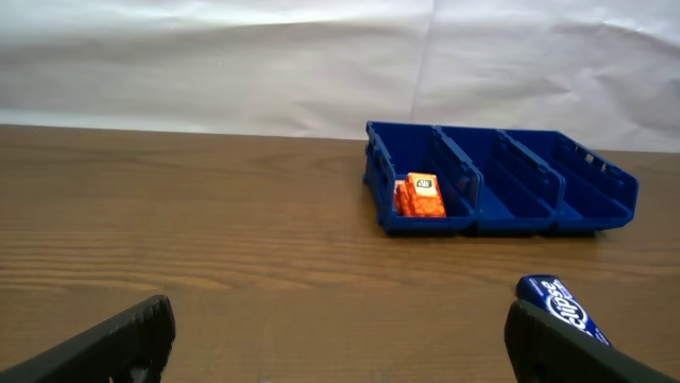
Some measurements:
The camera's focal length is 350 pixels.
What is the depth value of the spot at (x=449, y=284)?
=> about 341 mm
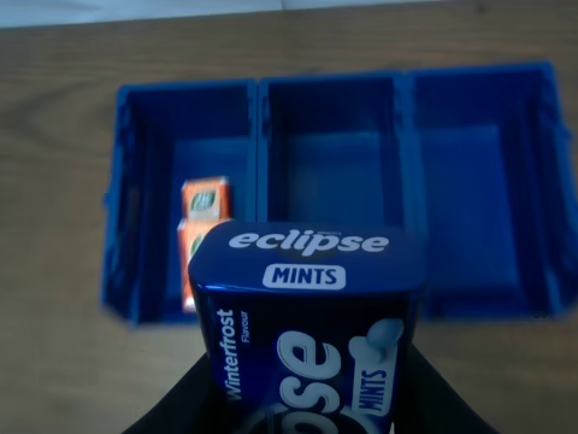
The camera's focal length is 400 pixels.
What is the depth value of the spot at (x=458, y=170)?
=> about 320 mm
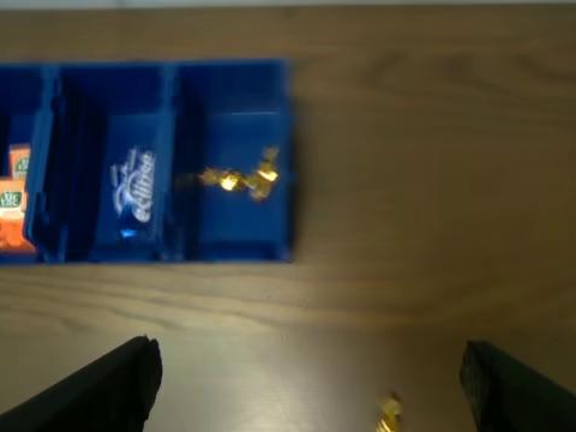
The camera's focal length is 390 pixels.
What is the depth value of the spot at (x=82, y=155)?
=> about 364 mm
